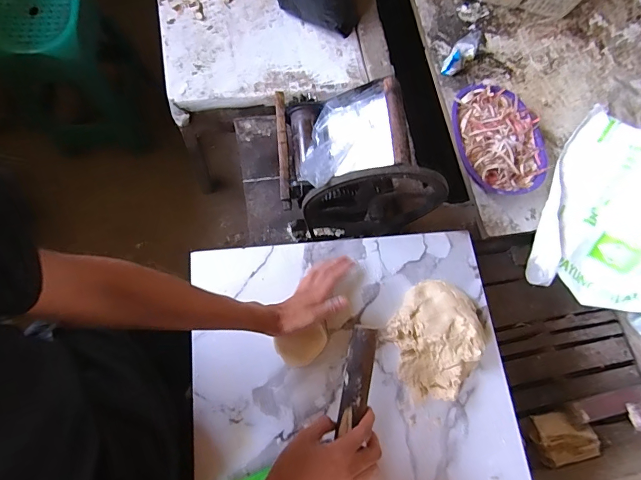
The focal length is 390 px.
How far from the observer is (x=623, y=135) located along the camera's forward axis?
0.91 meters

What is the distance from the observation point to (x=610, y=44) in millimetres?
1209

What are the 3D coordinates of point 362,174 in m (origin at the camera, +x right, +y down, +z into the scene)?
(0.064, -0.099, 0.596)

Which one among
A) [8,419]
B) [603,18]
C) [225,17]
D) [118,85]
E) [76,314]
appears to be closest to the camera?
[8,419]

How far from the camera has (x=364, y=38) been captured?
45.01 inches

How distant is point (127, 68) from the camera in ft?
4.89

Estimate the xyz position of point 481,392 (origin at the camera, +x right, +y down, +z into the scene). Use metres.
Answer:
(0.260, 0.246, 0.633)

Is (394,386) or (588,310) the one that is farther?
(588,310)

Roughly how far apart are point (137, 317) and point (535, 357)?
104.5 centimetres

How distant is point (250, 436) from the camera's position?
572mm

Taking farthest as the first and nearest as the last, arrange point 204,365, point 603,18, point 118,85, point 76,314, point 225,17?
1. point 118,85
2. point 603,18
3. point 225,17
4. point 204,365
5. point 76,314

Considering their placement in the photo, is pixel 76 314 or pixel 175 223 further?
pixel 175 223

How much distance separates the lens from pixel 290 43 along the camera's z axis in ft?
3.66

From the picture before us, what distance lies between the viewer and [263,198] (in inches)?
37.49

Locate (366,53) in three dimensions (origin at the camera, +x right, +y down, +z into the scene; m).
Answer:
(0.133, -0.536, 1.128)

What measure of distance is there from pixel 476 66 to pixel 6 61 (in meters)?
1.60

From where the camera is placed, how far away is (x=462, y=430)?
0.61m

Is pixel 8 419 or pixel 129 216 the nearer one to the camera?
pixel 8 419

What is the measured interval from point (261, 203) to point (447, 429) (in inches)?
23.81

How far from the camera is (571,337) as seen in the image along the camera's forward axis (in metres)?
1.10

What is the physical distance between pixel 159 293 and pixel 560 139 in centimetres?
112.5

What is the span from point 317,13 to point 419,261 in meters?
0.75

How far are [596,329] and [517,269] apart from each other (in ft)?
0.90
